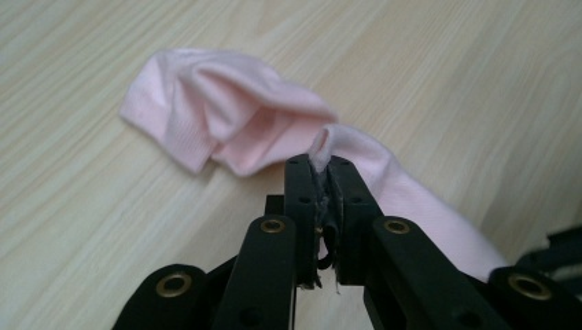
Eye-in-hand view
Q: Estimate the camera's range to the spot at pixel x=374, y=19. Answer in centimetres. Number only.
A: 20.7
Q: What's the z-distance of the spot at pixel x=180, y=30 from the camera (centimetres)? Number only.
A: 19.3
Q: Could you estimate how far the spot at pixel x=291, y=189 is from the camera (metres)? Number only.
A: 0.083
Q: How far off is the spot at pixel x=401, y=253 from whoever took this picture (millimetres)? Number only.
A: 62
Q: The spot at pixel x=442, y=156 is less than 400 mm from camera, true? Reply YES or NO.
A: YES
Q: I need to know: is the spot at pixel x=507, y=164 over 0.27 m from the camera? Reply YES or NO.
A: NO
